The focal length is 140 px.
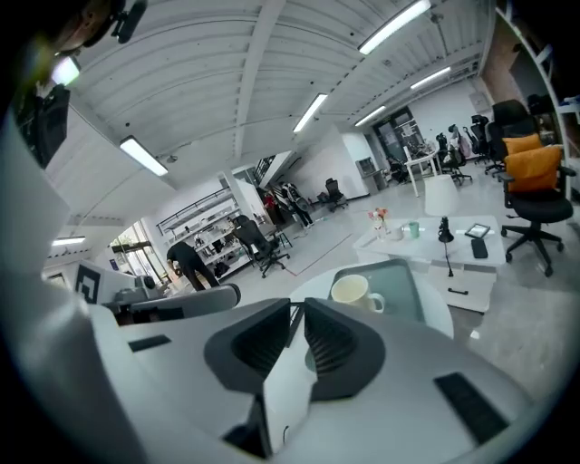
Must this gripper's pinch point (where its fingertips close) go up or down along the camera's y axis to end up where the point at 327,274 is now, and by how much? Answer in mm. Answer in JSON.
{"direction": "down", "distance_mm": 122}

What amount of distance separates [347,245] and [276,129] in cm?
322.7

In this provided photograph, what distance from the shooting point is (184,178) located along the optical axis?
9.493 feet

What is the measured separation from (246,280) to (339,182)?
4.39 m

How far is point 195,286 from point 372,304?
292.1 centimetres

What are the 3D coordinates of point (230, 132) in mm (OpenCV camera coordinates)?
(-1330, -2019, 2348)

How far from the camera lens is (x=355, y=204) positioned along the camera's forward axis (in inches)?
159.88

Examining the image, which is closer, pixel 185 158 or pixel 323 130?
pixel 185 158

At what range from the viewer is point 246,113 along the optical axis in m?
1.85

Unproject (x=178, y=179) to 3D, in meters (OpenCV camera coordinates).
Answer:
(-2.974, -1.271, 2.759)

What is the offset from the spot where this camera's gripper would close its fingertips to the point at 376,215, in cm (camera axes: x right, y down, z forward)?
(57.3, -15.2, 75.4)

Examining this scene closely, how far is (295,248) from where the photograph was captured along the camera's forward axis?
115.79 inches

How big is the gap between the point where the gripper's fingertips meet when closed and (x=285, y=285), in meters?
1.87

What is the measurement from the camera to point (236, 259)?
11.680 ft

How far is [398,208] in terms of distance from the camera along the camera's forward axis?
2.29 meters

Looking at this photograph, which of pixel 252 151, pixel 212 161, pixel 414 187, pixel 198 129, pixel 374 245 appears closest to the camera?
pixel 374 245

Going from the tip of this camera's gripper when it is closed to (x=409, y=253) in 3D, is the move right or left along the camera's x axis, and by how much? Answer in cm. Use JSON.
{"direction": "right", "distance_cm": 69.0}

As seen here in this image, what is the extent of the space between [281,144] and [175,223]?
378.8cm

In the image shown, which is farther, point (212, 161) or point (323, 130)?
point (323, 130)

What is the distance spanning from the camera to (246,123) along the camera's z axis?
2.16 metres

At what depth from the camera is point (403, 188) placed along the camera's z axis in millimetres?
3121

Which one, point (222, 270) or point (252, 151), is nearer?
point (222, 270)

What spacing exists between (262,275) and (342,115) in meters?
4.91

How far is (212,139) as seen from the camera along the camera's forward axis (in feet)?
7.26

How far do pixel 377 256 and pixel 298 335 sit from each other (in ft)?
2.75

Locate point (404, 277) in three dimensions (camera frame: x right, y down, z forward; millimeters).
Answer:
(297, 131, 300)

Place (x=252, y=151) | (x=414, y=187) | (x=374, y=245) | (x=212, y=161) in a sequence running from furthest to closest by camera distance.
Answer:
(x=252, y=151), (x=212, y=161), (x=414, y=187), (x=374, y=245)
